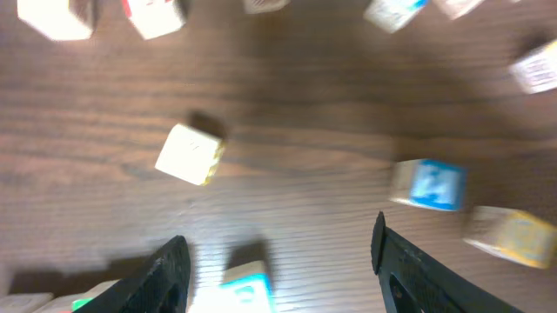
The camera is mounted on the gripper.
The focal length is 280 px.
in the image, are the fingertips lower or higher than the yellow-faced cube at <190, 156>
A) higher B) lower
B) lower
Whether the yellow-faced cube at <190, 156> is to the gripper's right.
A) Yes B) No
B) No
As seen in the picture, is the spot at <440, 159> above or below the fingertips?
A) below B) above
B) above
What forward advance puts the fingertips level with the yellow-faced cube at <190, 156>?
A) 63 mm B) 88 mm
B) 88 mm
